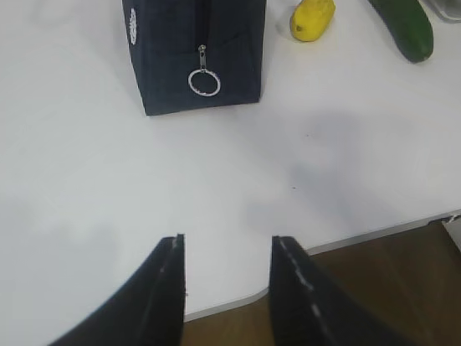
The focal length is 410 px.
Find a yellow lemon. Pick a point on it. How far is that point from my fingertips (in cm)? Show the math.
Where the fingertips would meet: pixel (227, 266), depth ~ 12.0 cm
Yellow lemon: pixel (313, 15), depth ~ 46.8 cm
Ahead = object depth - fingertip depth = 46.8 - 12.0 = 34.8 cm
Right of the fingertips ~ 10.3 cm
Down from the fingertips ~ -19.3 cm
Total distance = sqrt(ahead**2 + right**2 + down**2) = sqrt(34.8**2 + 10.3**2 + (-19.3)**2) = 41.1 cm
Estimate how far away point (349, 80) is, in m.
0.455
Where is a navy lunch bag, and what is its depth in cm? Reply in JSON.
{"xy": [195, 20], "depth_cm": 33.4}
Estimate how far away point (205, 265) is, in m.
0.339
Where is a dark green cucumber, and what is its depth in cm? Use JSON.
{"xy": [401, 13], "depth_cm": 47.8}
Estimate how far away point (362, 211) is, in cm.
36.3
